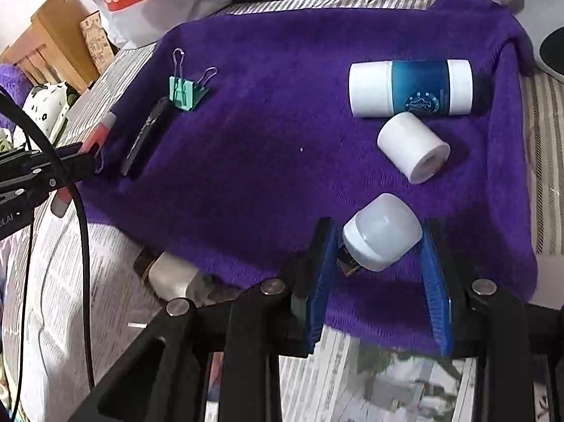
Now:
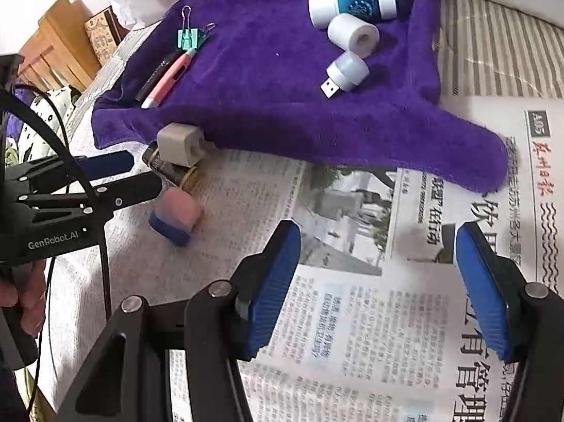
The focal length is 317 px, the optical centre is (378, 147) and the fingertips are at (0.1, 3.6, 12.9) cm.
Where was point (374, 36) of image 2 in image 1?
[443, 155]
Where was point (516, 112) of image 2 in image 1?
out of view
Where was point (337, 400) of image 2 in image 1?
out of view
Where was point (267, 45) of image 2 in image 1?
[286, 123]
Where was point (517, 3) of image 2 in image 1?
out of view
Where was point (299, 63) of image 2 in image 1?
[334, 172]
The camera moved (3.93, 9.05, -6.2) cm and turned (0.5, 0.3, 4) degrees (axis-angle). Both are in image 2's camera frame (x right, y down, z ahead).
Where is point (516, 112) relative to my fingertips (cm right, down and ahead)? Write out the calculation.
In image 1: out of view, so can't triangulate
Depth ~ 19.2 cm
Right of the camera ~ 9.0 cm
Down from the camera ~ -2.2 cm
From the fingertips = (right, down, depth) - fingertips = (9.0, -2.2, 19.2) - (0.1, 3.6, 12.9) = (8.9, -5.8, 6.3) cm
If I closed now, would that point be between the fingertips? no
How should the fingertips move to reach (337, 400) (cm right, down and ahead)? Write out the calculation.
In image 1: out of view, so can't triangulate
Depth ~ 11.8 cm
Right of the camera ~ -2.0 cm
Down from the camera ~ 12.4 cm
From the fingertips = (right, down, depth) - fingertips = (-2.0, 12.4, 11.8) - (0.1, 3.6, 12.9) = (-2.1, 8.8, -1.1) cm
If I closed now, would that point be between the fingertips? no
